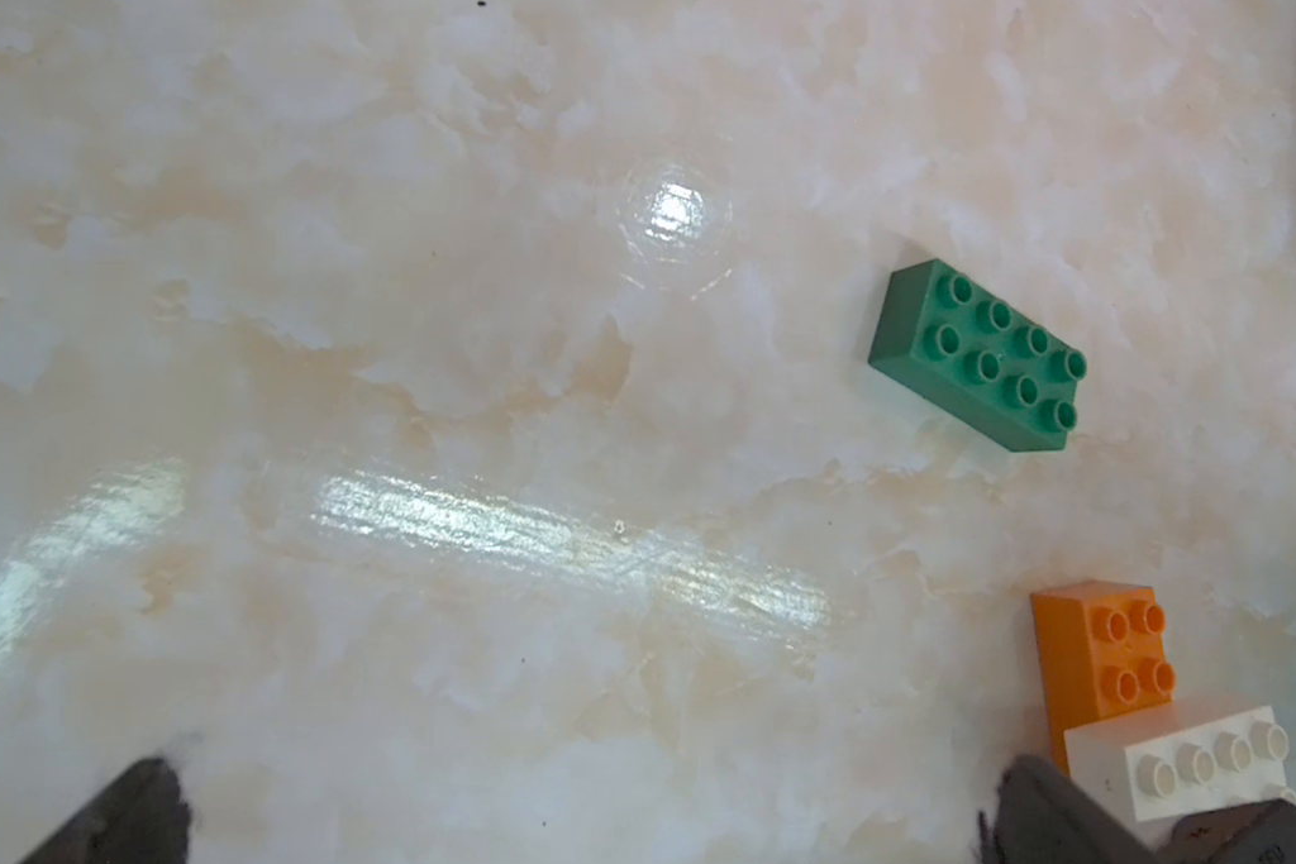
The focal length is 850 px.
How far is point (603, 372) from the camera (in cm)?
23.0
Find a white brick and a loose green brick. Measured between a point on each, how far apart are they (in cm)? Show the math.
White brick: at (1187, 753), depth ≈ 23.8 cm
Loose green brick: at (973, 353), depth ≈ 25.5 cm
Difference in the image plane ≈ 11.7 cm
Depth difference = 25.5 - 23.8 = 1.7 cm
Total distance = sqrt(difference in the image plane^2 + depth difference^2) = sqrt(11.7^2 + 1.7^2) = 11.8 cm
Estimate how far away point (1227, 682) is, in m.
0.30
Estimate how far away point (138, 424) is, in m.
0.19
